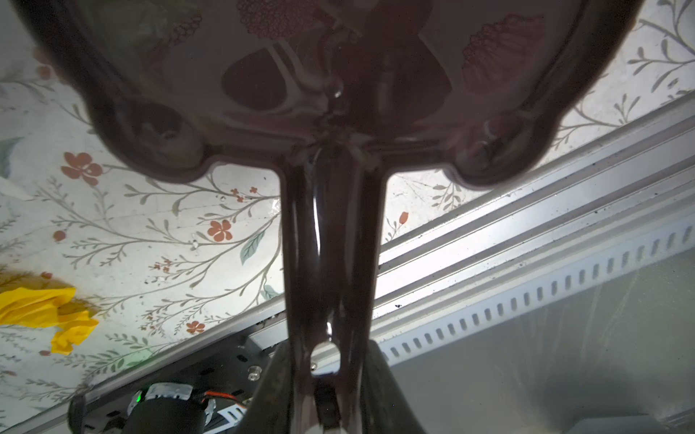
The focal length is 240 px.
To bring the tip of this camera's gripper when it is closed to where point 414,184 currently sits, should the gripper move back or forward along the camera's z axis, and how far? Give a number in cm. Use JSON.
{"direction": "forward", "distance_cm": 6.0}

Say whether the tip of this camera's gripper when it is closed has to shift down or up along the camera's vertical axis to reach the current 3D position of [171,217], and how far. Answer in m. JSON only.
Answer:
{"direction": "up", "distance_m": 0.050}

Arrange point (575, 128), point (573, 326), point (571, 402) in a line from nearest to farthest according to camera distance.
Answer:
point (575, 128) → point (573, 326) → point (571, 402)

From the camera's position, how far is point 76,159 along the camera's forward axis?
132 mm

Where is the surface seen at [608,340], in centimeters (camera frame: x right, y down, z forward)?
(29.1, 12.0, 25.1)

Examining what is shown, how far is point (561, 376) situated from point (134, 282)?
44.0 cm

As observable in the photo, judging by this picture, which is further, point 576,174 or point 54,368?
point 54,368

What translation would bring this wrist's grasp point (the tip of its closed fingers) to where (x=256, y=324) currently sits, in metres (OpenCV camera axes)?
(-0.058, 0.033, 0.107)

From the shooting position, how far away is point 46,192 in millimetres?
139

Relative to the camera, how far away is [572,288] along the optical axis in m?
0.210

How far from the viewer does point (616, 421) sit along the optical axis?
1.098 ft

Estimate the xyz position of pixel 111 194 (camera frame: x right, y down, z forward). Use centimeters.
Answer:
(-12.6, -1.2, 14.3)

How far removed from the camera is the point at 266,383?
0.064 metres

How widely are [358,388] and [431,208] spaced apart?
124 millimetres

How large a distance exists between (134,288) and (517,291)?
0.991 ft

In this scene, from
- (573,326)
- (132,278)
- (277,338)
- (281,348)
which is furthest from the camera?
(573,326)

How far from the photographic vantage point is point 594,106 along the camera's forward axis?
0.140 meters

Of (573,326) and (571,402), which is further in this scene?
(571,402)

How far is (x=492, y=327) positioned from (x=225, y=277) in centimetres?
24.1

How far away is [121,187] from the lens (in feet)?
0.463

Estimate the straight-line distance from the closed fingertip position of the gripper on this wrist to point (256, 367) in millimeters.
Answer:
165

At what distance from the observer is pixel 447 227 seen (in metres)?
0.172

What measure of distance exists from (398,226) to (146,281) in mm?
182

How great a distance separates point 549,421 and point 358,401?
0.462 m

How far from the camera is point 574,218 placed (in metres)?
0.177

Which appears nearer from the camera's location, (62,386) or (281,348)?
(281,348)

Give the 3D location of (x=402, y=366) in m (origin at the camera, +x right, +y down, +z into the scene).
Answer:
(0.076, 0.142, 0.245)
